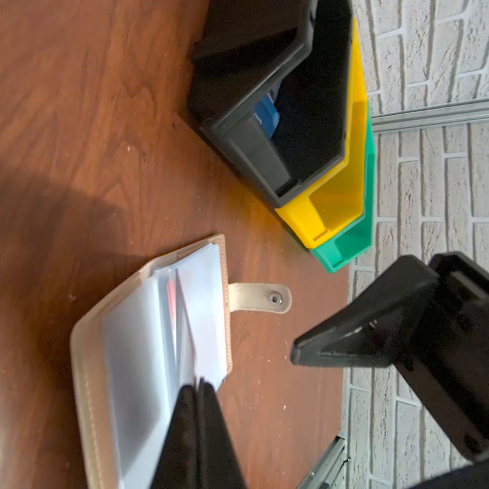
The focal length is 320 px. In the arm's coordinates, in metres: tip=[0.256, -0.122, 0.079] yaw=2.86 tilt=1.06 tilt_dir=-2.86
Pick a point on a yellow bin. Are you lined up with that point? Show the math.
Yellow bin: at (344, 186)
Where the gripper would land, going straight down: (65, 353)
Gap right in the picture ≈ 0.316 m
Gap up in the picture ≈ 0.086 m
Picture right, in the arm's axes = (cos(yaw), sin(yaw)) = (cos(2.86), sin(2.86)) = (-0.961, 0.278)
Picture up, in the arm's axes = (-sin(yaw), cos(yaw)) = (-0.278, -0.961)
Move = gap right * picture right + gap up * picture up = 0.316 * (-0.961, 0.278) + 0.086 * (-0.278, -0.961) = (-0.328, 0.005) m
Goal = tip + move = (0.256, -0.122) + (-0.328, 0.005) = (-0.072, -0.117) m
Distance to move = sqrt((-0.328)^2 + 0.005^2) = 0.328 m
Lined up (within 0.02 m)? 0.328 >= 0.02, so no
